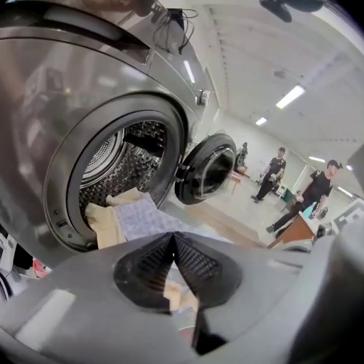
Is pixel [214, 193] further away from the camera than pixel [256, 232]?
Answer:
no
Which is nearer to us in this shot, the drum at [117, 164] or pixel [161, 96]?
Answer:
pixel [161, 96]
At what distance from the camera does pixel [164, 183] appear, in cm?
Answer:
47.8 cm
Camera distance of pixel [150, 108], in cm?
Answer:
16.3 cm
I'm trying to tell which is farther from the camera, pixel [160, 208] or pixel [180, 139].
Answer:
pixel [160, 208]
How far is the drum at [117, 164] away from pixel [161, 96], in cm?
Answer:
58.0 cm
